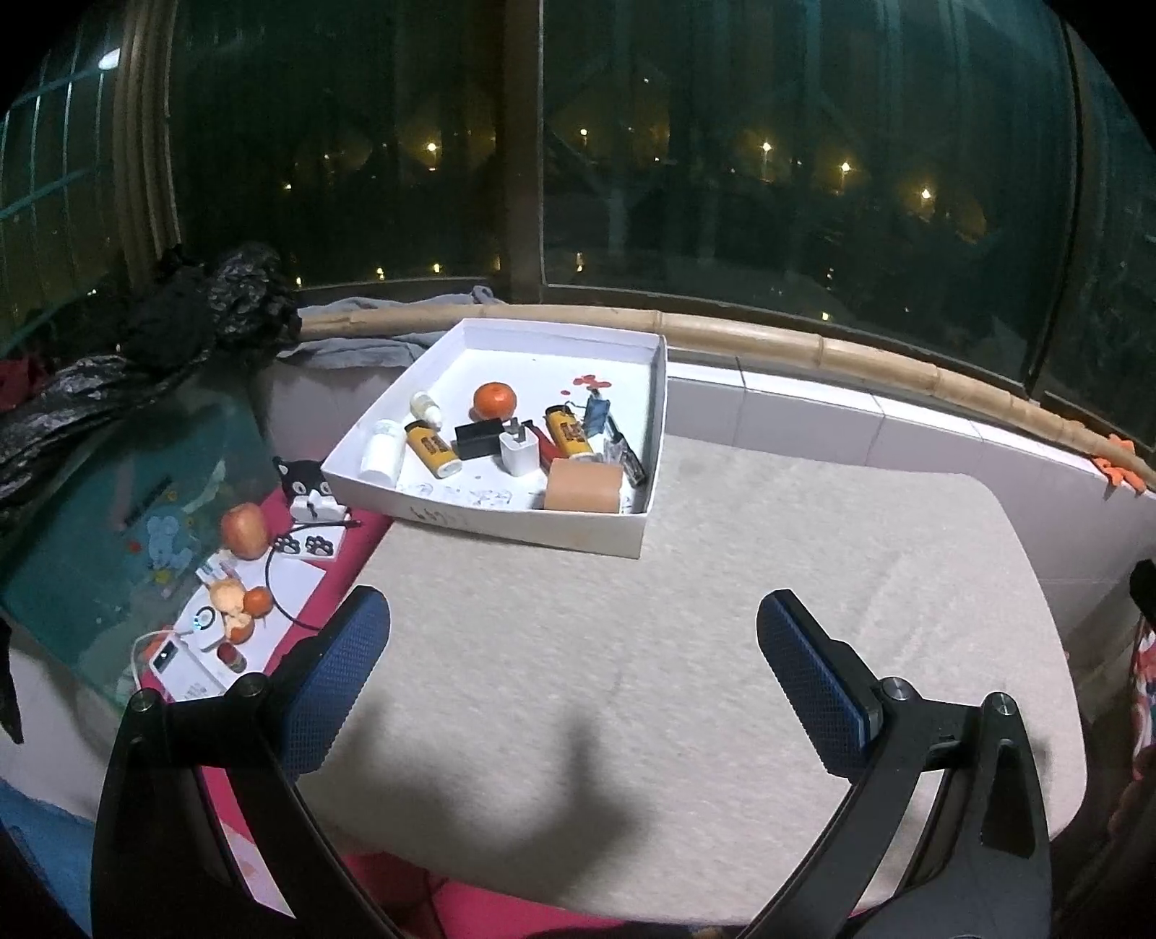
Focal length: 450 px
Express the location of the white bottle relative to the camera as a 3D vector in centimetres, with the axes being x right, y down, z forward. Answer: (-15.0, -1.7, 32.9)
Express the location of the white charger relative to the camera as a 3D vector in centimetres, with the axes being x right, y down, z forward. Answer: (-4.0, -2.1, 34.4)
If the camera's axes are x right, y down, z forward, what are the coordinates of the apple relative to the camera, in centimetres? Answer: (-50.1, 8.4, 54.3)
